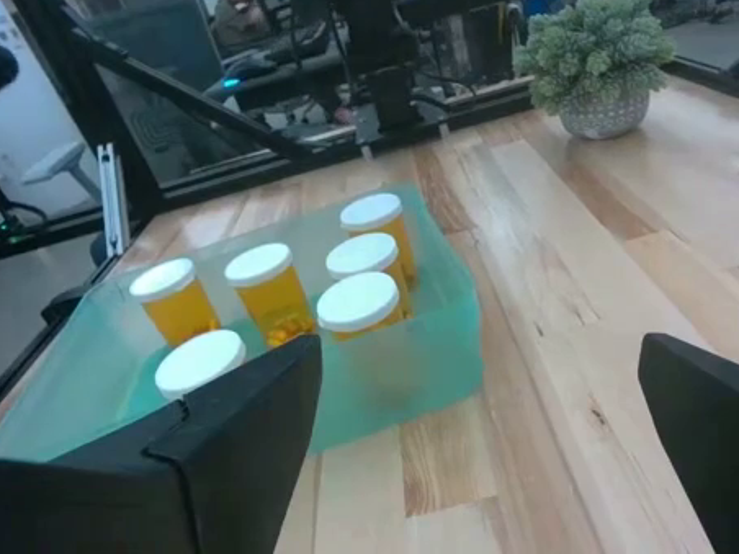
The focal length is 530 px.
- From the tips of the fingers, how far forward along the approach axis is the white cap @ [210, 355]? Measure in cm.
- Around 13.6 centimetres forward.
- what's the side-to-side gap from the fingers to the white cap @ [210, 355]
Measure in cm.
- 12.3 centimetres left, more or less.
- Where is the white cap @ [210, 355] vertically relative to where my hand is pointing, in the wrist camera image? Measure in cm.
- Roughly 8.1 centimetres down.
